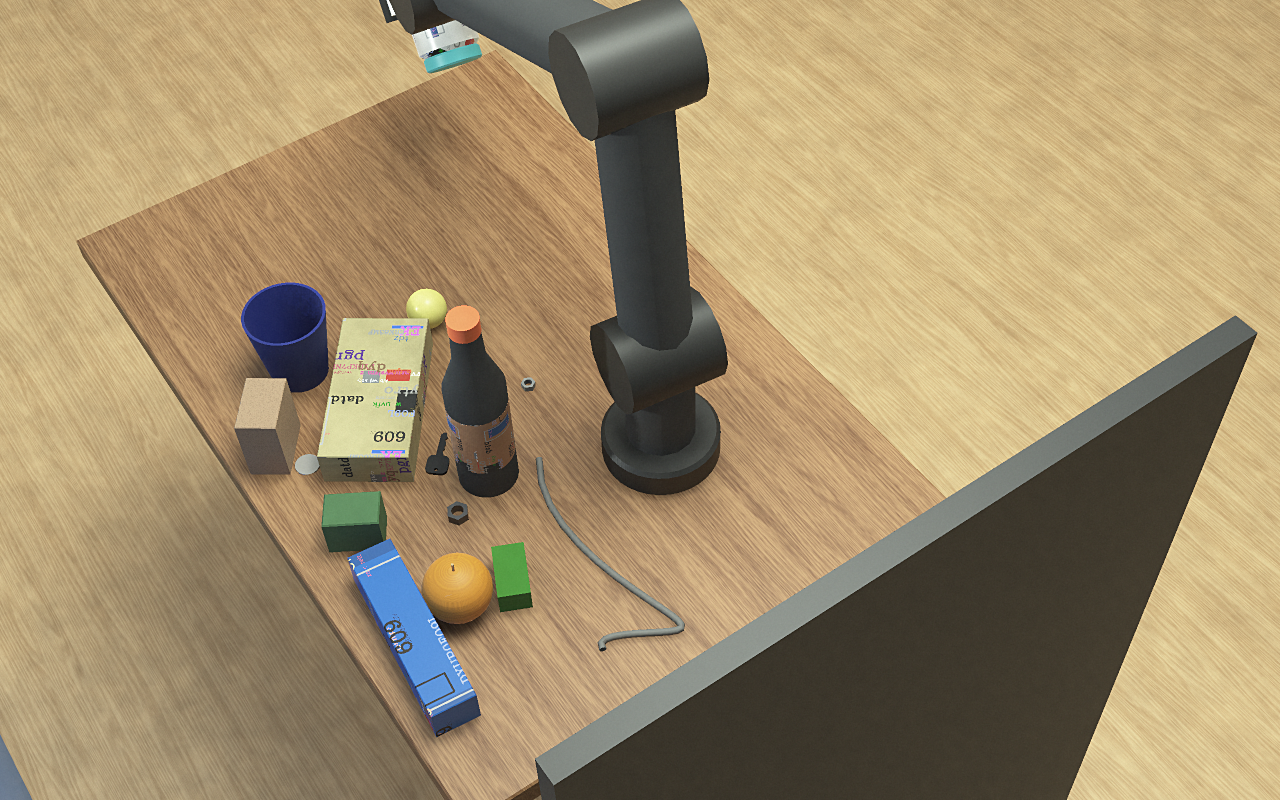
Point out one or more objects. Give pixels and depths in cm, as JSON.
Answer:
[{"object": "box", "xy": [267, 426], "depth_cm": 156.5}]

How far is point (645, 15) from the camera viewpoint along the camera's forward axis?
1.263 metres

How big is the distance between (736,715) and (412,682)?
0.493 m

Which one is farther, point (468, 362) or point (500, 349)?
point (500, 349)

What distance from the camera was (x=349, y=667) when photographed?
2226 mm

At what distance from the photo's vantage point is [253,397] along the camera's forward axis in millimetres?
1587

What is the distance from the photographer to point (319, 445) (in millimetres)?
1592

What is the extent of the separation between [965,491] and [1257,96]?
7.005 feet

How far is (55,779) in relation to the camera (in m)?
2.134

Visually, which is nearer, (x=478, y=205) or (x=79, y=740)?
(x=478, y=205)

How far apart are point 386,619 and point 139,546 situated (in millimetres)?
1017

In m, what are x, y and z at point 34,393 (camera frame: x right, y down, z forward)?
(-0.942, -0.010, 2.544)

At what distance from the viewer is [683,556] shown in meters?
1.550

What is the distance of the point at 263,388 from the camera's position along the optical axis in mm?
1594

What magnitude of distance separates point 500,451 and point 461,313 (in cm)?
16.9

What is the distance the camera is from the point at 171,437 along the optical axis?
2.482 m

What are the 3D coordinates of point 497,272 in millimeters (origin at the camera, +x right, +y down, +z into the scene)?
(-156, -139, 1786)

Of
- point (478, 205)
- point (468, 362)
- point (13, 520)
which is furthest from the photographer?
point (13, 520)
